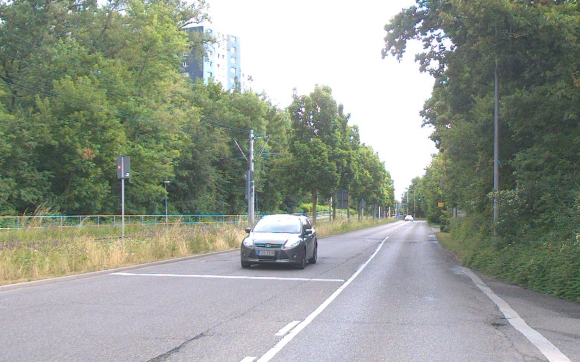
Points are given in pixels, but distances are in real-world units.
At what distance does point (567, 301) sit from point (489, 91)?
14.4 meters

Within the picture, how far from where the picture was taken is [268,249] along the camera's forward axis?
841 inches

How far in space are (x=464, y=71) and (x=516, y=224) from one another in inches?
398

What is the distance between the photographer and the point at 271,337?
386 inches

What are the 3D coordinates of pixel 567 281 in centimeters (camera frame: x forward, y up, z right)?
(1502, -190, 552)

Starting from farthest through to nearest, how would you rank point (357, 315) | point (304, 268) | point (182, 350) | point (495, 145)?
point (495, 145) > point (304, 268) > point (357, 315) > point (182, 350)

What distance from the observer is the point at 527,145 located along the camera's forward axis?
2343 cm

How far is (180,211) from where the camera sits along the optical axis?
75931mm

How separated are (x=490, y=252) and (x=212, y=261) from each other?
9313mm

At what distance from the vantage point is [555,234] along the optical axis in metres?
17.3

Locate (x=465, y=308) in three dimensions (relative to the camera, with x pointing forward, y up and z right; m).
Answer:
(13.16, -2.10, 3.01)

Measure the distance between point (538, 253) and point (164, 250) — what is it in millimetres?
12616

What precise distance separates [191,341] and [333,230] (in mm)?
51755

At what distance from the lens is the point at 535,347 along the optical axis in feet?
30.0

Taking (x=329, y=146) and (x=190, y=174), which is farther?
(x=190, y=174)

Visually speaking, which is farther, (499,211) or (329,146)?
(329,146)

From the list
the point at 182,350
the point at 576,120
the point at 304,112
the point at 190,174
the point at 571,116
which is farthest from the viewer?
the point at 190,174

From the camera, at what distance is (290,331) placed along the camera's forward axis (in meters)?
10.3

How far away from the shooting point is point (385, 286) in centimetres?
1728

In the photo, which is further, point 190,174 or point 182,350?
point 190,174

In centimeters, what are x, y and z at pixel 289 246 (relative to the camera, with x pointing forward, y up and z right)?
(2156, -173, -3)

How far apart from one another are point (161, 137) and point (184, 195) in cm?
1505

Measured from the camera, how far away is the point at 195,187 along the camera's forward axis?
74337 millimetres
